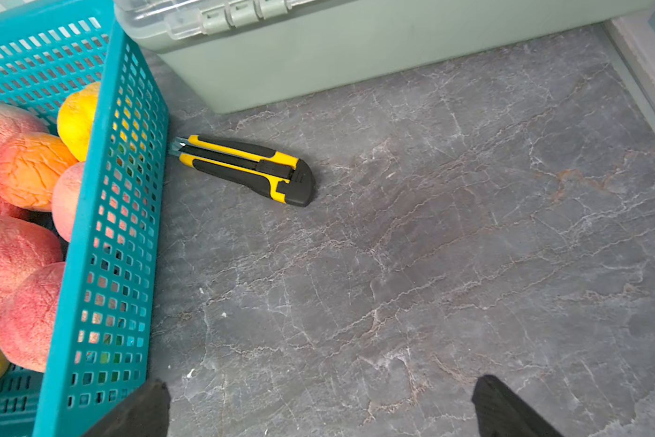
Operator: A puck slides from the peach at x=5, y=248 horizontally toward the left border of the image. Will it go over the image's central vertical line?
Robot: No.
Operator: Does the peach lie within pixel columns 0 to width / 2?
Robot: Yes.
